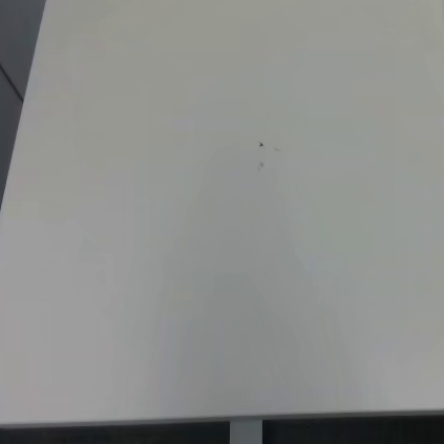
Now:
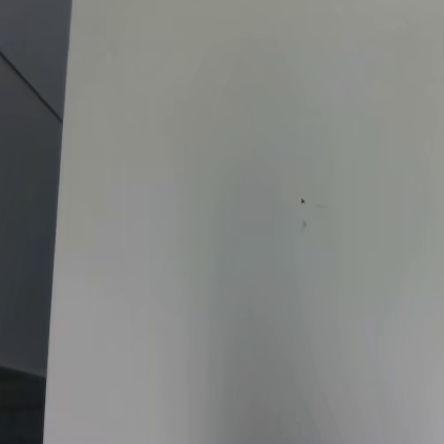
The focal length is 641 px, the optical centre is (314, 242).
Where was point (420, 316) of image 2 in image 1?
[369, 253]
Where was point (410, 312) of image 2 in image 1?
[360, 249]
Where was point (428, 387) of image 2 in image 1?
[373, 319]
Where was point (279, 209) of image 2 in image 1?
[238, 151]
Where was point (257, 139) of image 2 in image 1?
[222, 88]
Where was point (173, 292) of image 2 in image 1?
[125, 220]
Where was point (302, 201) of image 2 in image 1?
[260, 144]
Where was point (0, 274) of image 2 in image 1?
out of view
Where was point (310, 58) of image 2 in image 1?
[279, 22]
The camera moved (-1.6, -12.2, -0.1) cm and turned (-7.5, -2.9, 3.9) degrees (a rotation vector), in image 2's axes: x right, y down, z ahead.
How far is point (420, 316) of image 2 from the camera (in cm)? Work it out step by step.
Same point in image 1: (369, 253)
Lens distortion: small
With the camera's turn undone = (369, 253) rotated by (7.5, 2.9, -3.9) degrees = (400, 164)
Parallax in y = 164 - 316 = -152 px
Pixels from centre = 164 - 242 = -78 px
Depth = (focal length * move down - pixels from centre * move ahead) / parallax = (641 * (-12.2) - (-78) * (-0.1)) / (-152) = (-7820.2 - 7.8) / (-152) = -7828 / (-152) = 51.5 cm
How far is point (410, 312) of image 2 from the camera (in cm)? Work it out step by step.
Same point in image 1: (360, 249)
Lens distortion: small
With the camera's turn undone = (360, 249) rotated by (7.5, 2.9, -3.9) degrees = (391, 160)
Parallax in y = 160 - 312 = -152 px
Pixels from centre = 160 - 242 = -82 px
Depth = (focal length * move down - pixels from centre * move ahead) / parallax = (641 * (-12.2) - (-82) * (-0.1)) / (-152) = (-7820.2 - 8.2) / (-152) = -7828.4 / (-152) = 51.5 cm
